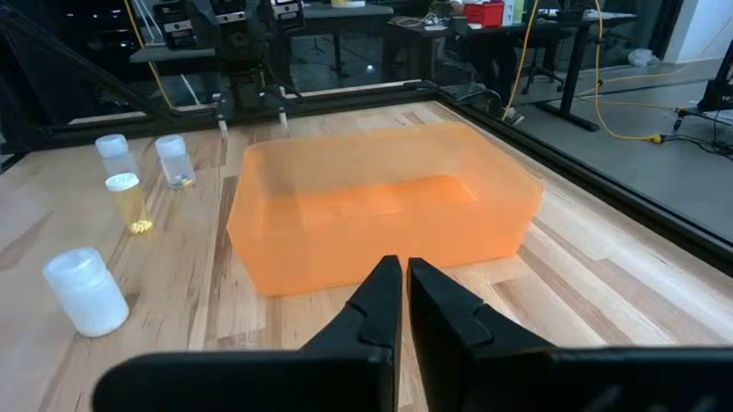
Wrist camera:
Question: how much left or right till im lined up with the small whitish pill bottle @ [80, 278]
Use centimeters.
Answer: 21.1 cm left

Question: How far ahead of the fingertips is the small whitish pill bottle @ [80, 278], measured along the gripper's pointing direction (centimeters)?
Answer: 12.3 cm

